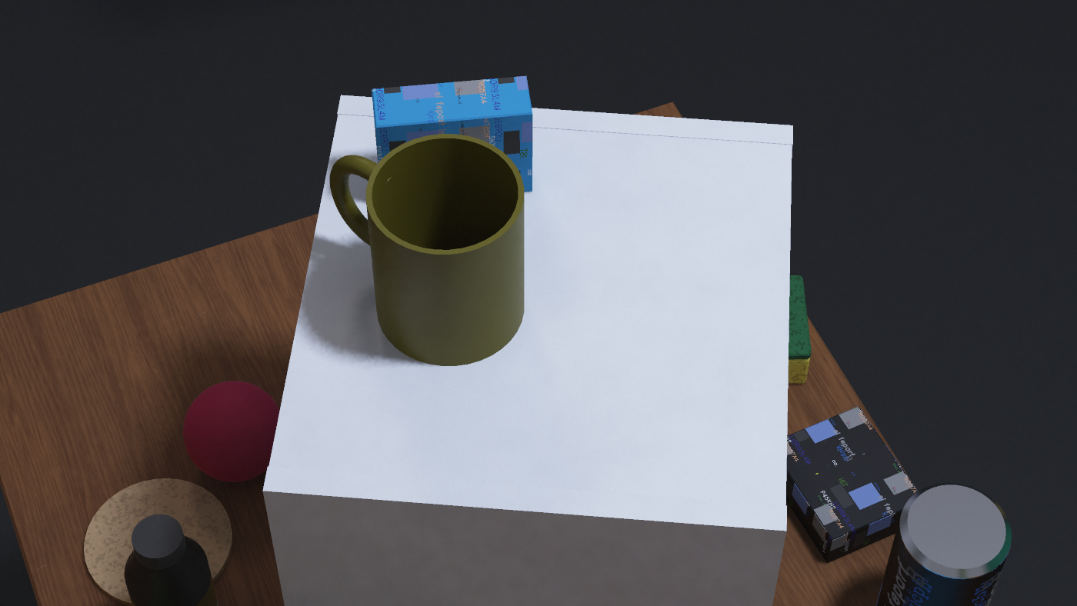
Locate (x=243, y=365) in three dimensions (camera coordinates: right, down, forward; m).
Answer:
(-0.206, 0.044, 1.444)

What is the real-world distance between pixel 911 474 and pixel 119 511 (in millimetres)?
1047

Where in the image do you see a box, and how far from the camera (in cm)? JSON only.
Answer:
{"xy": [845, 484], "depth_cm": 135.1}

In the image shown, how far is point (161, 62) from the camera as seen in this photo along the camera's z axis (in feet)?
8.298

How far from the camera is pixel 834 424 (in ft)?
4.527

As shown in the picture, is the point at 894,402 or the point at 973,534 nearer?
the point at 973,534

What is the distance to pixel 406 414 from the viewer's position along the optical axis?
1060 millimetres

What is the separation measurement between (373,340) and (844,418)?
41.7 centimetres

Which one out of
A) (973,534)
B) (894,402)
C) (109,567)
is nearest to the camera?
(973,534)

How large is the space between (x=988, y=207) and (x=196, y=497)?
128.8 centimetres

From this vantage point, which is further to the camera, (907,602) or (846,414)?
(846,414)

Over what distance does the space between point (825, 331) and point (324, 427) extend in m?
1.302

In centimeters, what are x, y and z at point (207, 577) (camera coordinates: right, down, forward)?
(-19.9, 16.5, 124.4)

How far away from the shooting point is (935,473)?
2.173m

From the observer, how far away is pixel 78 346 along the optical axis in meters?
1.453

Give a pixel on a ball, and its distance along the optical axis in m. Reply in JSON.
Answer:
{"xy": [231, 431], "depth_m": 1.337}

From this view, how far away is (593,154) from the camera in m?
1.168

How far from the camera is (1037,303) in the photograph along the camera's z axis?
7.580 feet

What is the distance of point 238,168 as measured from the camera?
2426 millimetres
